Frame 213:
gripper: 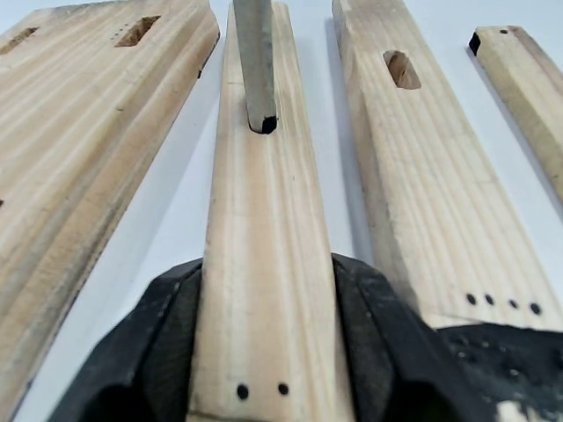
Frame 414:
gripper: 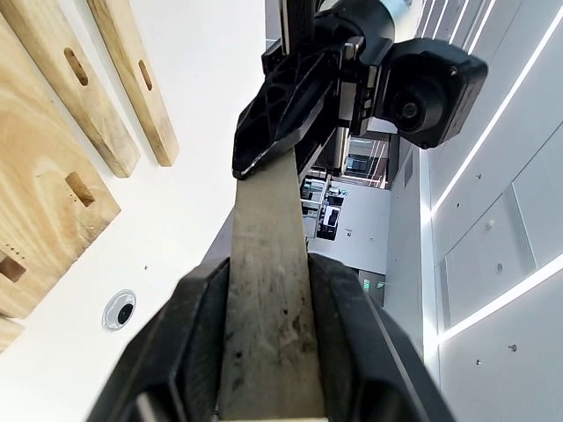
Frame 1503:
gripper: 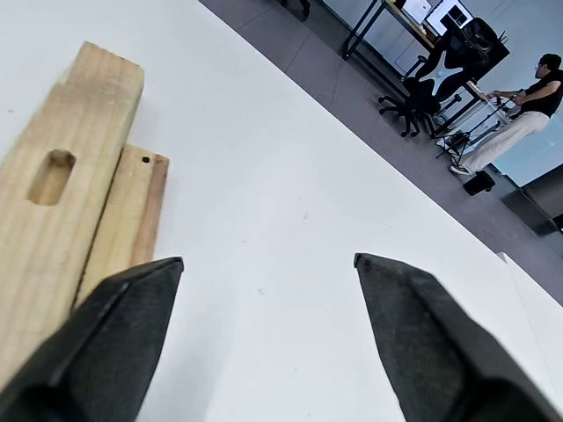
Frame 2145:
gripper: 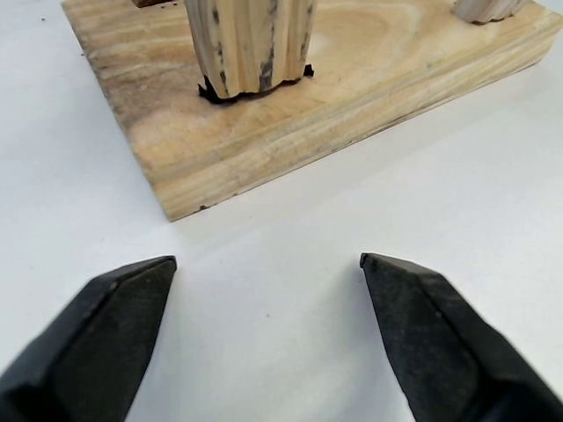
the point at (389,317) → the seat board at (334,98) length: 8.7 centimetres.
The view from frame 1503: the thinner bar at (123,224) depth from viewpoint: 13.0 centimetres.
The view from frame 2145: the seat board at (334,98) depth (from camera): 11.0 centimetres.
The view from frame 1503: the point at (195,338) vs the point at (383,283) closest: The point at (383,283).
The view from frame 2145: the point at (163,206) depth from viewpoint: 10.4 centimetres.
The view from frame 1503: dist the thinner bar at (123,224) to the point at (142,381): 8.3 centimetres.
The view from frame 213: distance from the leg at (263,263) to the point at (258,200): 2.5 centimetres.
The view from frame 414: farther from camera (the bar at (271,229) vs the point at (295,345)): The bar at (271,229).
